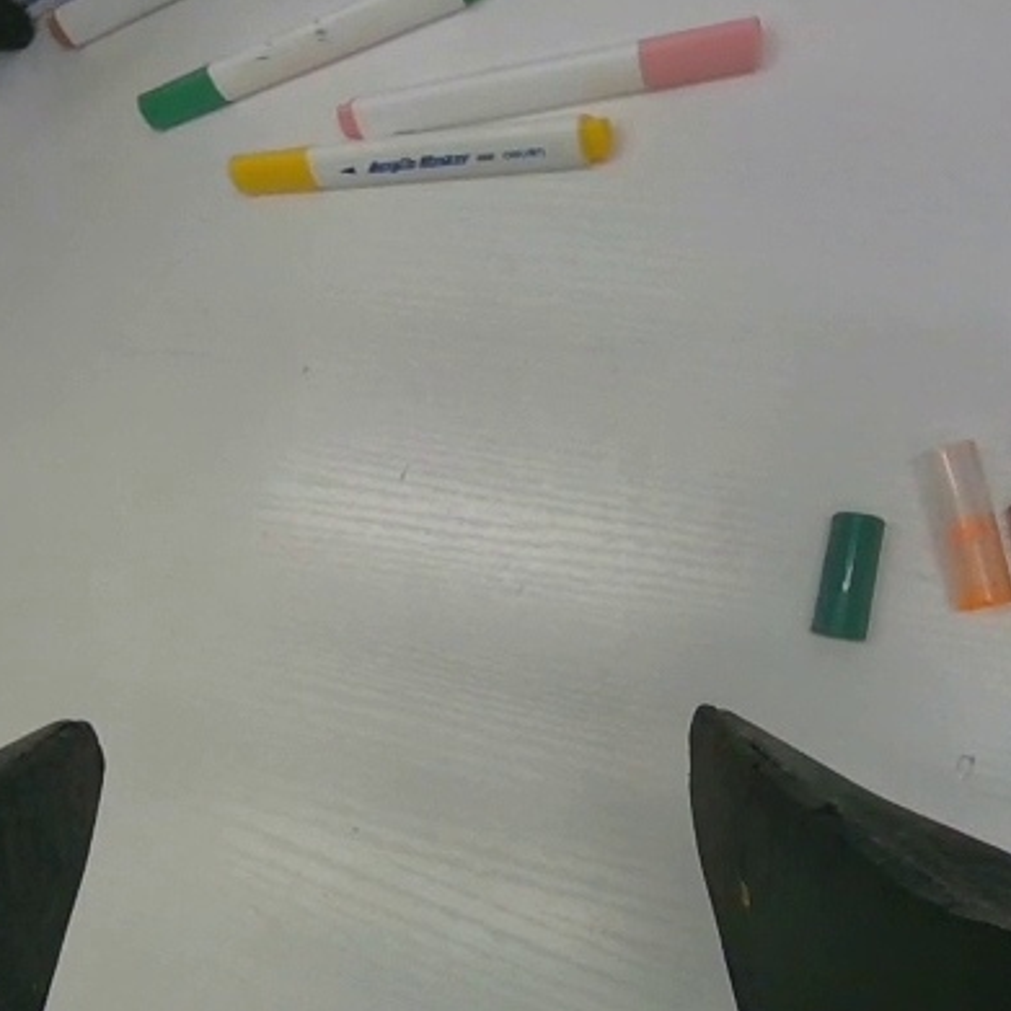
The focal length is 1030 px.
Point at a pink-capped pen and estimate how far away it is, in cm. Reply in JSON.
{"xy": [539, 89], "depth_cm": 28.0}
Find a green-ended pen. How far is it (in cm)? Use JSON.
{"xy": [306, 50], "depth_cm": 31.3}
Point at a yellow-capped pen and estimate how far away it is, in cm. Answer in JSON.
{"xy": [422, 159], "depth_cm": 29.4}
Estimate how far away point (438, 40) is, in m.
0.301
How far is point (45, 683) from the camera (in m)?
0.353
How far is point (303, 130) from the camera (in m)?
0.320
